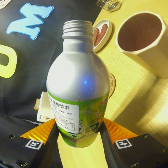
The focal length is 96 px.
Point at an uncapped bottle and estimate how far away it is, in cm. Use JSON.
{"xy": [78, 83], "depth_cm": 7.0}
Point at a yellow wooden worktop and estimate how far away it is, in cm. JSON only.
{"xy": [153, 103], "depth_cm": 14.5}
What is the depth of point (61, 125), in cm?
9.7
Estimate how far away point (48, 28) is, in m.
0.55
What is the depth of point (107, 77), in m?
0.08
